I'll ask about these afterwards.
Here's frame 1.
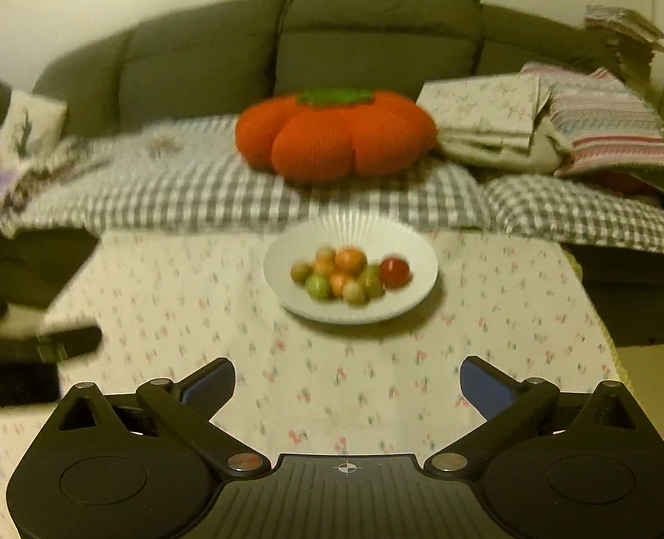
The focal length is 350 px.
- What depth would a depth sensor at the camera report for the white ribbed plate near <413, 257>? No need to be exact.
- 44 centimetres
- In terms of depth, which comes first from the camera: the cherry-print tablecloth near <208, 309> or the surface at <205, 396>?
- the surface at <205, 396>
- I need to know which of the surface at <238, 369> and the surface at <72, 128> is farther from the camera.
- the surface at <72, 128>
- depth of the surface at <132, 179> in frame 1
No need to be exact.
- 60 centimetres
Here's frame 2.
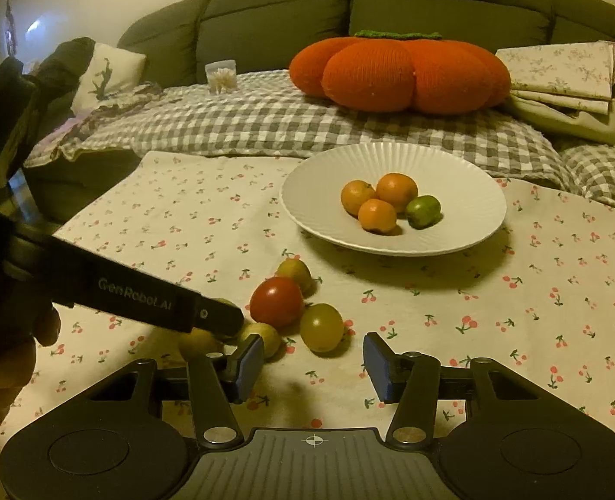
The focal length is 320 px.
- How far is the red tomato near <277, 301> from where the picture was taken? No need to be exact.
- 21 centimetres
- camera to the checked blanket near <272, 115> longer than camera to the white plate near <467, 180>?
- yep
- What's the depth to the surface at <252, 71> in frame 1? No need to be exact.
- 90 centimetres
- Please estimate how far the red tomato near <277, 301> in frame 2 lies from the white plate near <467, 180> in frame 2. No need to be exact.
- 24 centimetres
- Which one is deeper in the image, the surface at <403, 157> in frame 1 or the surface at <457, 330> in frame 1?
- the surface at <403, 157> in frame 1
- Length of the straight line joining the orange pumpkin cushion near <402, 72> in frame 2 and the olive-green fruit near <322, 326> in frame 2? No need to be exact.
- 34 centimetres
